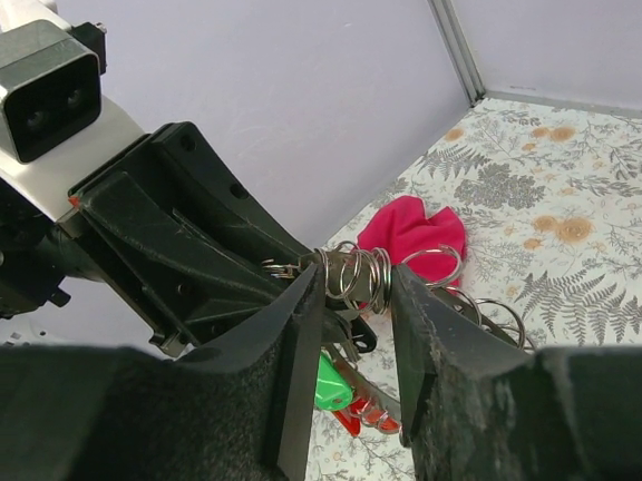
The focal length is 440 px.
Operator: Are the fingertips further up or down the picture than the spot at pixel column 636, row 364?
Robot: up
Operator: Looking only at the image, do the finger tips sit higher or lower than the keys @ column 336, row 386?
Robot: higher
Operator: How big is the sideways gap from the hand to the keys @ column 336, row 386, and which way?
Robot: left 0.013 m
